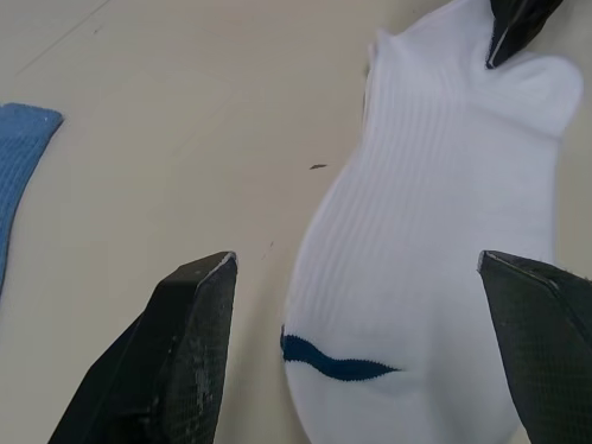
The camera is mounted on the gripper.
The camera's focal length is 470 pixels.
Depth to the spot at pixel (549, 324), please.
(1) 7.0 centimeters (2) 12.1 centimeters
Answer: (1)
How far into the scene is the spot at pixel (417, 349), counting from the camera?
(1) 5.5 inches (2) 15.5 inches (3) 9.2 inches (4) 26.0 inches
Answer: (1)
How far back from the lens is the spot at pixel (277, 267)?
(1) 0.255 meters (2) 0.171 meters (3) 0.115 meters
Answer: (2)
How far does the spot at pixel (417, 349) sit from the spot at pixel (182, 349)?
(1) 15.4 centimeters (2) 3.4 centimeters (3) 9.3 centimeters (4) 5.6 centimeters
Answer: (3)
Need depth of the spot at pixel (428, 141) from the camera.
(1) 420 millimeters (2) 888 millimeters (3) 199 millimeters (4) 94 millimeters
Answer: (3)
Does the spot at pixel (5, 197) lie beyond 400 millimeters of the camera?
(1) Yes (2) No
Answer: (2)
